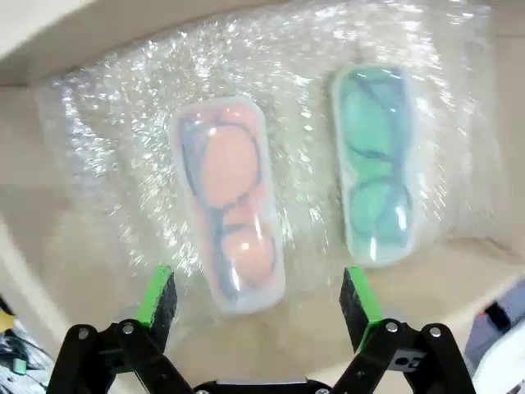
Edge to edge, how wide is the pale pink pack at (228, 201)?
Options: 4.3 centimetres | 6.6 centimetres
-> 6.6 centimetres
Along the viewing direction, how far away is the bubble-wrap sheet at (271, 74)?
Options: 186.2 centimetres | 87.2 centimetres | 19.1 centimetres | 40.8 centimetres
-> 19.1 centimetres
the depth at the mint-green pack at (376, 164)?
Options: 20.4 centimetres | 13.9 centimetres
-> 20.4 centimetres
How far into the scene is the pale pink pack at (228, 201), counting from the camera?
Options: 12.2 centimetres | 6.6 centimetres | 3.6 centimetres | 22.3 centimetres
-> 22.3 centimetres
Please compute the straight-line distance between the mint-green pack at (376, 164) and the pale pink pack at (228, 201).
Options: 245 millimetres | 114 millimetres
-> 114 millimetres
